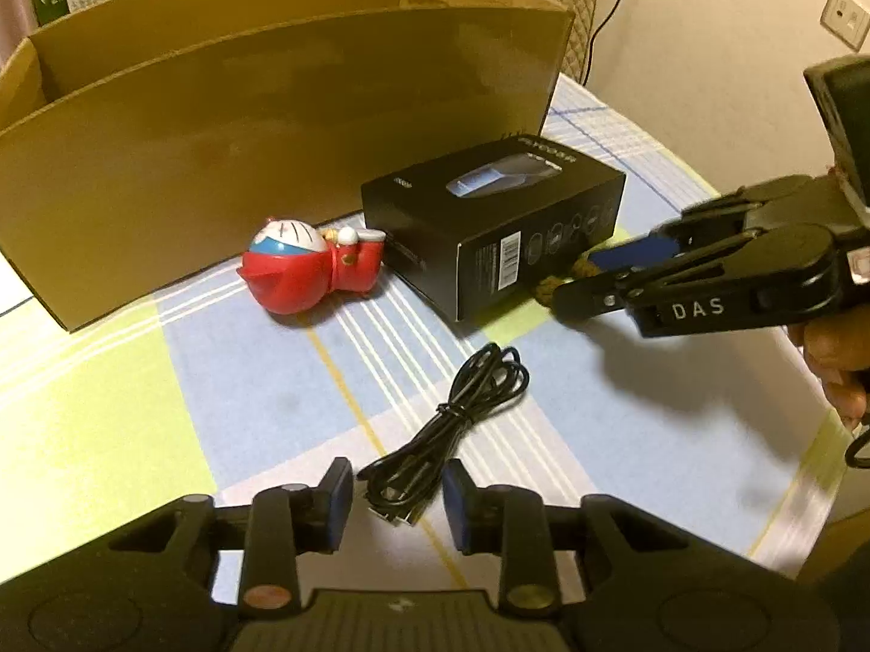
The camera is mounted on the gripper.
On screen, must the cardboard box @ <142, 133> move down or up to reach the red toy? down
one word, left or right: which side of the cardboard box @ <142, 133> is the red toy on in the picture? right
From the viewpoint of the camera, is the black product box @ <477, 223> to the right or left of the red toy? right
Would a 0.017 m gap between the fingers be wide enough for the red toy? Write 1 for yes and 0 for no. 0
